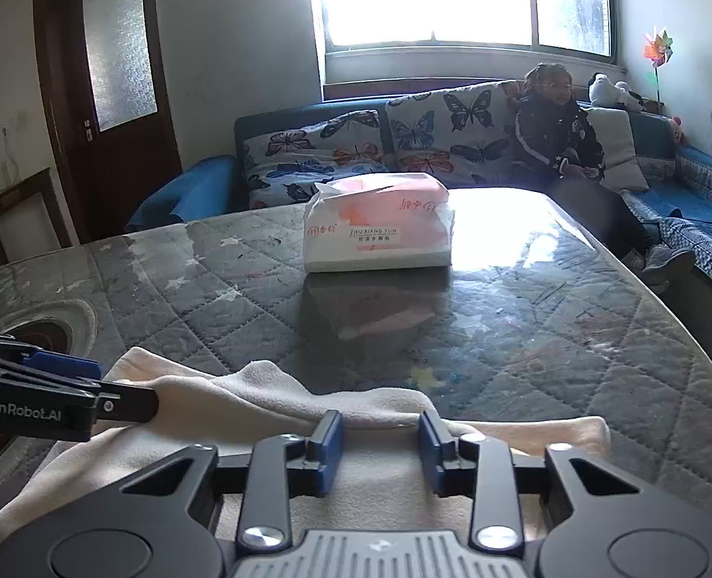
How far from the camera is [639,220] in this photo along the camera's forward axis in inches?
45.69

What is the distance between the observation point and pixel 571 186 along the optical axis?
1.311m

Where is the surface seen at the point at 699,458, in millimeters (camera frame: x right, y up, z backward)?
(172, -81, -130)

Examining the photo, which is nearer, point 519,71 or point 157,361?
point 157,361

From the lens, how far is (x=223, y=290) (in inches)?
13.14

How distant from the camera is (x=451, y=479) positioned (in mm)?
87

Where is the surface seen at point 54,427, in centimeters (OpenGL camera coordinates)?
(-10.8, -4.5, -10.5)

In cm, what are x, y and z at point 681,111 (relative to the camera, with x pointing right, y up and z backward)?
(186.5, 111.1, -158.7)

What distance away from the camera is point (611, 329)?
0.744 feet

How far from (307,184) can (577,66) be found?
6.893 feet

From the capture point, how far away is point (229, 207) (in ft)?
5.119

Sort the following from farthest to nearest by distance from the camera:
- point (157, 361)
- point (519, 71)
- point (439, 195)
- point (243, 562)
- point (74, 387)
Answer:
point (519, 71)
point (439, 195)
point (157, 361)
point (74, 387)
point (243, 562)

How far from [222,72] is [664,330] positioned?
203.4 cm

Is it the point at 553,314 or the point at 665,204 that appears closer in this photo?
the point at 553,314

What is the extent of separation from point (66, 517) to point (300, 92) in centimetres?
199.5

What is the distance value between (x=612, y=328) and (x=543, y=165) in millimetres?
1407

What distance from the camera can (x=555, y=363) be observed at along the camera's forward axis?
209 millimetres

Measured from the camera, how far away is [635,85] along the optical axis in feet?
6.445

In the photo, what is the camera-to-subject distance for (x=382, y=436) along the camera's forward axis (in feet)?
0.474

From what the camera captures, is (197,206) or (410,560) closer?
(410,560)

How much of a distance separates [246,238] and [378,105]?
1455 millimetres

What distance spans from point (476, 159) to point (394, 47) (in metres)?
1.164

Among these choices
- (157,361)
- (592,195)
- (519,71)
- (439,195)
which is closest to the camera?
(157,361)
